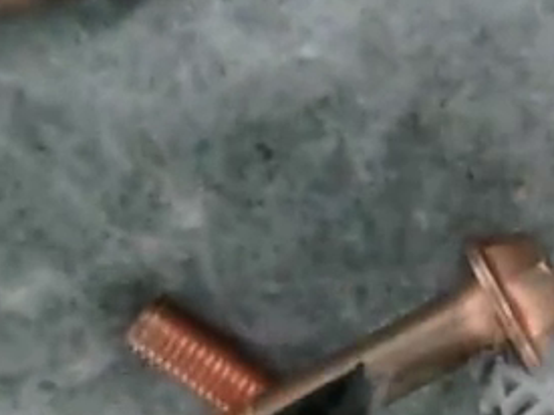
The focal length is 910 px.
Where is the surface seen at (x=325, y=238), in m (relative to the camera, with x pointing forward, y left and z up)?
(0.115, -0.006, -0.004)

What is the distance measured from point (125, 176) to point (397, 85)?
0.035 metres

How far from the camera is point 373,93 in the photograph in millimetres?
108

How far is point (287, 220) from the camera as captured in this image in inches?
4.53

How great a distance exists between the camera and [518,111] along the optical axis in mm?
107

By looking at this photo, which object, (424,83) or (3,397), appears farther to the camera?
(3,397)

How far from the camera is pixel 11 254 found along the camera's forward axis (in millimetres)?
121

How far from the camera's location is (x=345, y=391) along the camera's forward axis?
0.119 metres

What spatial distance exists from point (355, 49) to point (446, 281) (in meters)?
0.032

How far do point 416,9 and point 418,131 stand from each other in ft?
0.047

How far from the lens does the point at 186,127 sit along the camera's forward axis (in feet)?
0.369

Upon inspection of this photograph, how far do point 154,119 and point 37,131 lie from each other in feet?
0.047

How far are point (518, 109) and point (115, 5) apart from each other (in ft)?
0.158

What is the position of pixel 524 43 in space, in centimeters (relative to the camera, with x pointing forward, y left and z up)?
(10.4, -2.9, 1.9)

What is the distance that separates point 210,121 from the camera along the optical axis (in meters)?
0.112

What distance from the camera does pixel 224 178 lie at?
4.49 inches

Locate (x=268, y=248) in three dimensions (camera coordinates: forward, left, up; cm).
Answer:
(11.7, 0.1, -0.5)

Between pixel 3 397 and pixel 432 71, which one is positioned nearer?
pixel 432 71

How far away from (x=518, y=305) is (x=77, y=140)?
0.058 m

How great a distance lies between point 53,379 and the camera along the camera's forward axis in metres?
0.127
